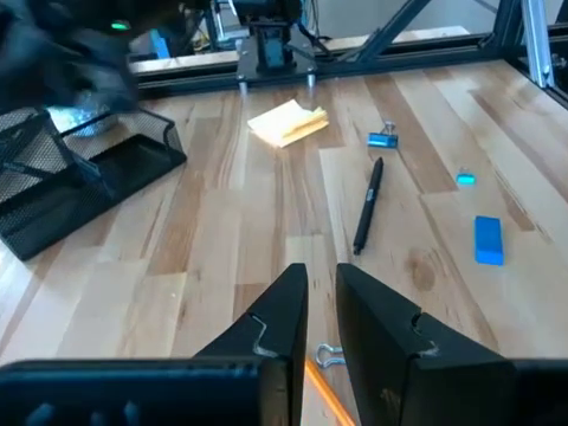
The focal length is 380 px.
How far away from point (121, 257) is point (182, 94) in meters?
0.358

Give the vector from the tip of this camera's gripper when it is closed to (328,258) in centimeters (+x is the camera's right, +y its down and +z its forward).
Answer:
(2.7, 2.0, 22.8)

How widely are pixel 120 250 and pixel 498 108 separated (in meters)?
0.491

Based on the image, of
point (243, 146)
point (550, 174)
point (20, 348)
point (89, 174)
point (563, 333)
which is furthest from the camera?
point (243, 146)

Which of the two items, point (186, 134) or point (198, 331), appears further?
point (186, 134)

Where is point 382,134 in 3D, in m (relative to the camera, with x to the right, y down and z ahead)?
(0.119, -0.095, 0.461)

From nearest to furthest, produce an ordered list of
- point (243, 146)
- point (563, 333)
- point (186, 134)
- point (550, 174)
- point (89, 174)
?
point (563, 333)
point (550, 174)
point (89, 174)
point (243, 146)
point (186, 134)

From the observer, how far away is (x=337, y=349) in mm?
272

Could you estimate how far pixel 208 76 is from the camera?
2.095 feet

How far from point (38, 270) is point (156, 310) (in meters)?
0.141

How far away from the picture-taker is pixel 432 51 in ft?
2.026

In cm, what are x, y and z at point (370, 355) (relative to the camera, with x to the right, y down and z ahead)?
(1.7, 2.8, 7.6)

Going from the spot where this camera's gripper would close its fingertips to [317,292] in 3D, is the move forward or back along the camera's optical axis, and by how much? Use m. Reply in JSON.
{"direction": "forward", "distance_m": 0.202}

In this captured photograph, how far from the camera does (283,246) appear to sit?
0.354m

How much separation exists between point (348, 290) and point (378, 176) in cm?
33.4

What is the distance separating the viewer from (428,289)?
11.87 inches

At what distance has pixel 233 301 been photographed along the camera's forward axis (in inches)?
12.39

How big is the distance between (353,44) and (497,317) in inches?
21.87

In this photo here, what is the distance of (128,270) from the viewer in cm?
35.4

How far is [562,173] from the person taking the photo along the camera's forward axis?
1.265 feet

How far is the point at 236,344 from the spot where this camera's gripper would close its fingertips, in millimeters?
52

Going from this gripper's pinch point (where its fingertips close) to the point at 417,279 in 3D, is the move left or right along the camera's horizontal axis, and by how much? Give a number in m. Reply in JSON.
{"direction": "right", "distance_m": 0.096}

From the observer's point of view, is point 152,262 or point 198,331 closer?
point 198,331

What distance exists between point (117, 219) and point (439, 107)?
42.8 centimetres

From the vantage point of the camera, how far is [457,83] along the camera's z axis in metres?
0.563

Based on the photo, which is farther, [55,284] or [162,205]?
[162,205]

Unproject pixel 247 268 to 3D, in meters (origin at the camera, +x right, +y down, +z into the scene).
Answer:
(-0.032, 0.049, 0.340)
